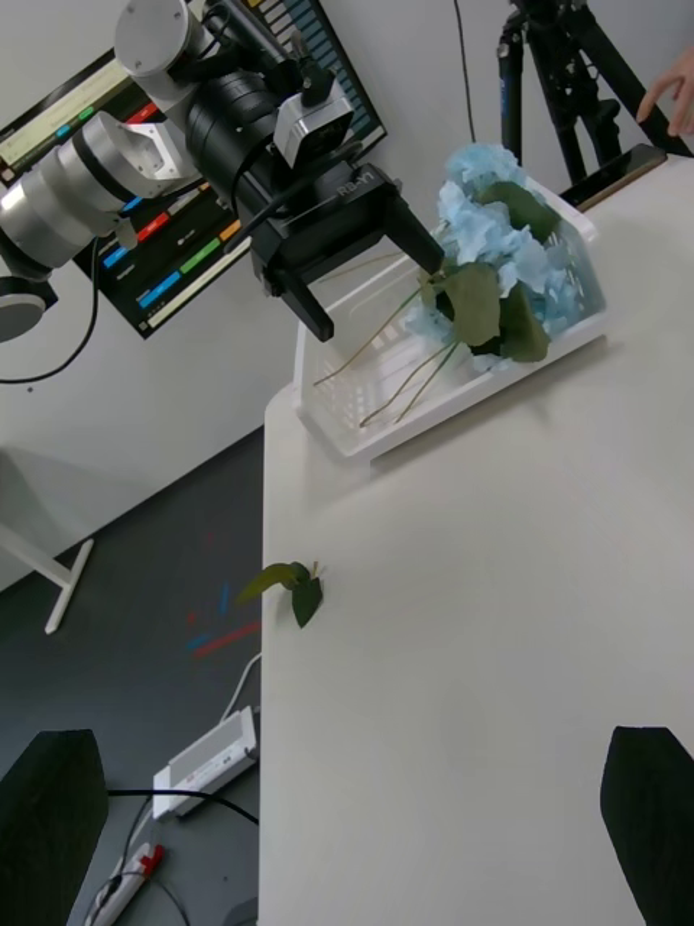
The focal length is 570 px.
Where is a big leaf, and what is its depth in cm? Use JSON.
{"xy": [473, 297], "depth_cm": 62.3}
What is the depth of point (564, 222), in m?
0.586
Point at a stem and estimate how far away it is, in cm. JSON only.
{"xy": [415, 371], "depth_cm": 78.3}
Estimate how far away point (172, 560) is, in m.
2.493
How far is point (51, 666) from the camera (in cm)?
248.8
